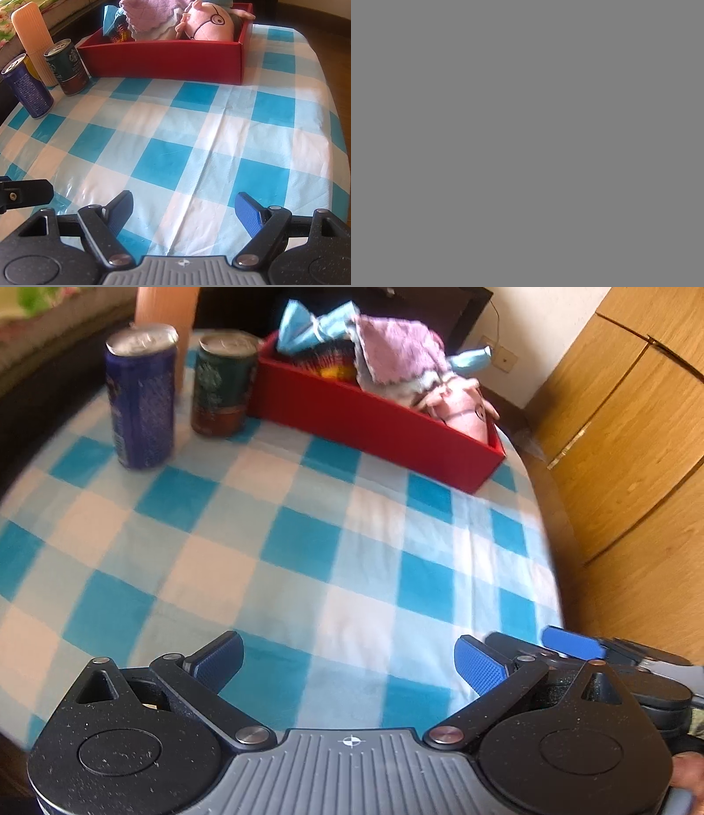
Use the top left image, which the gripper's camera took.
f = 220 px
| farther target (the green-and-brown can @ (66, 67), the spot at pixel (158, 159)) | The green-and-brown can @ (66, 67). |
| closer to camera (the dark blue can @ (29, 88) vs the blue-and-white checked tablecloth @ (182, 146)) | The blue-and-white checked tablecloth. |
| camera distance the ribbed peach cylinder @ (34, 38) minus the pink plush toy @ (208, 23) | 48 mm. |
